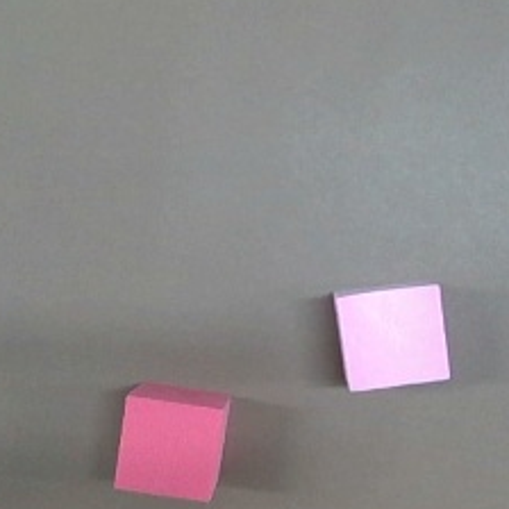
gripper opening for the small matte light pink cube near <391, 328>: 0.062 m
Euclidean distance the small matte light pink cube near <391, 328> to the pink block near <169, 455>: 0.157 m
